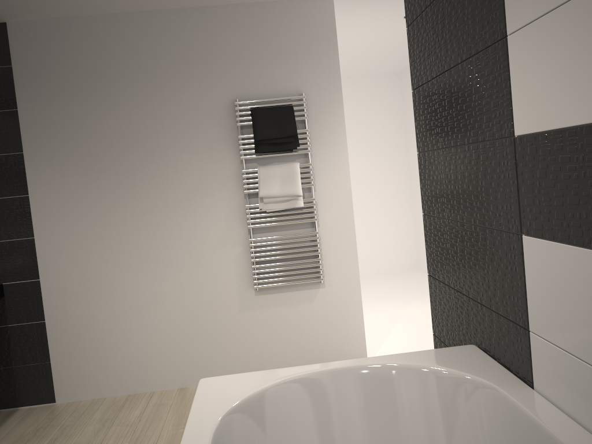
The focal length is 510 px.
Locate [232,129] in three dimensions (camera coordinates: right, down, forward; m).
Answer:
(-0.43, -0.50, 3.43)

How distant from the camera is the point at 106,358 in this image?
3444mm

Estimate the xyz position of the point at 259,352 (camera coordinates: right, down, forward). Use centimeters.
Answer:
(-25, 101, 352)

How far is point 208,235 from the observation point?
11.3 feet

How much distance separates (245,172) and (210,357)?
1.28 m

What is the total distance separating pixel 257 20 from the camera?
11.2 ft

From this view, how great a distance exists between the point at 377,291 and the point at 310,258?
2378 millimetres

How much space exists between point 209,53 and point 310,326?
1.96m

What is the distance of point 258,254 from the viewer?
344 cm

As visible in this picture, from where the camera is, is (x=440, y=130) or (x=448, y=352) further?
(x=440, y=130)

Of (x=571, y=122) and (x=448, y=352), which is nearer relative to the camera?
(x=571, y=122)

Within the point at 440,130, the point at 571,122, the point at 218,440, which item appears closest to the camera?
the point at 571,122

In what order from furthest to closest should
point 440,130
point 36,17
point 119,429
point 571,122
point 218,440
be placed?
1. point 36,17
2. point 119,429
3. point 440,130
4. point 218,440
5. point 571,122

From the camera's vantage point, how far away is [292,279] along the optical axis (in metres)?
3.51

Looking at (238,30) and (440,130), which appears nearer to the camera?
(440,130)

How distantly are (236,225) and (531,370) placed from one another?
7.46 feet

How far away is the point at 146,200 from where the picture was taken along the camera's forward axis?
341 cm

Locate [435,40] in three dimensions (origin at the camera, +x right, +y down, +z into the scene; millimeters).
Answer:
(536, -631, 1968)

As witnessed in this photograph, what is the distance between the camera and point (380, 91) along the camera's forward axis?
650 cm

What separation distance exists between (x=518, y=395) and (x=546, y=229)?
1.61 ft

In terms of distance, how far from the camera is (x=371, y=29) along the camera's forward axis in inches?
171

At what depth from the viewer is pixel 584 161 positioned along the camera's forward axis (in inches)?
45.2

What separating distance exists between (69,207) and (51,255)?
0.33m
